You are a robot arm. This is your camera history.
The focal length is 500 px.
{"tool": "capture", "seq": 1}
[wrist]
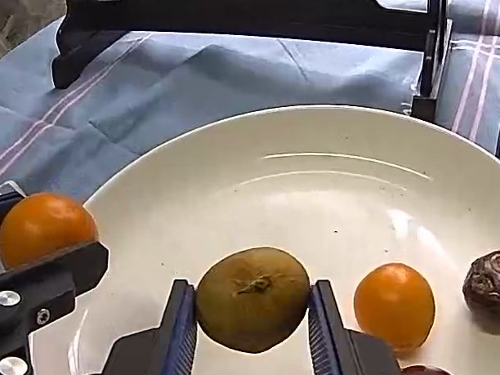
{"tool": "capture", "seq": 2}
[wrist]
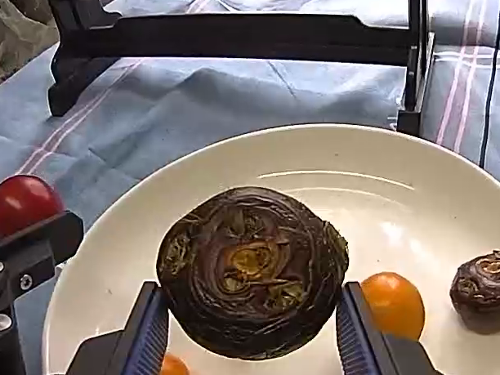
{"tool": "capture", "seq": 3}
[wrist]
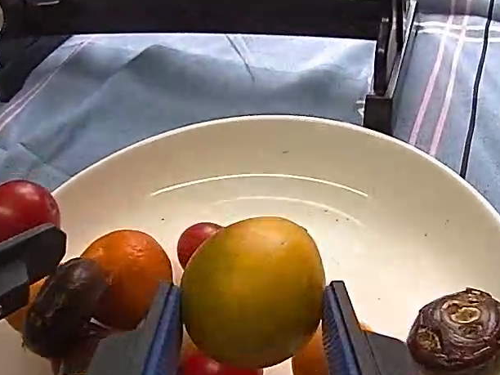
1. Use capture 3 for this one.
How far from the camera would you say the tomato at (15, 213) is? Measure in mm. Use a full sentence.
Along the camera's viewing axis, the tomato at (15, 213) is 148 mm out.
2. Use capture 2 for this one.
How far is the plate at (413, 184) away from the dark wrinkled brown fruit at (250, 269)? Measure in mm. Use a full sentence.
A straight line from the plate at (413, 184) to the dark wrinkled brown fruit at (250, 269) would be 207 mm long.
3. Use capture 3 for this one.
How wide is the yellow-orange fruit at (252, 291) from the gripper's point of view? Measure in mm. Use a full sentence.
For the yellow-orange fruit at (252, 291), the width is 34 mm.
